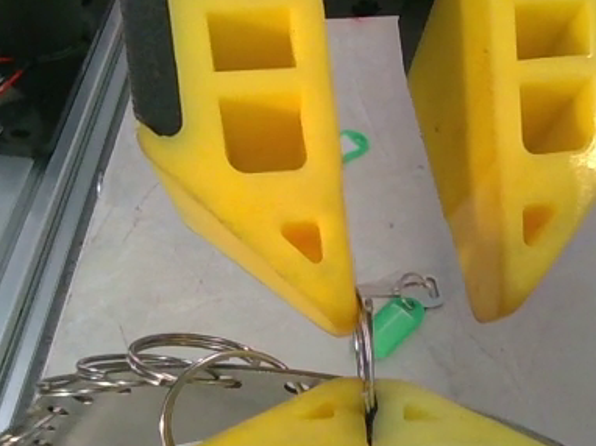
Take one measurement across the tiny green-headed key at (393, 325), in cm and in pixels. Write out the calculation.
Actual size ≈ 2.1 cm
Endpoints: (378, 310), (406, 338)
Size in the image = √((406 − 378)² + (338 − 310)²) = 40 px
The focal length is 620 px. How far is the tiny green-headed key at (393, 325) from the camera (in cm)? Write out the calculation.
Depth = focal length × actual size / size in the image = 620 × 2.1 / 40 = 32.5 cm
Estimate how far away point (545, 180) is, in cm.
8.7
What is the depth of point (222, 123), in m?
0.080
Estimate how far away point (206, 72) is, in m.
0.079
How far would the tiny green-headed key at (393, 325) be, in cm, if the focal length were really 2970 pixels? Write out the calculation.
Depth = focal length × actual size / size in the image = 2970 × 2.1 / 40 = 155.9 cm
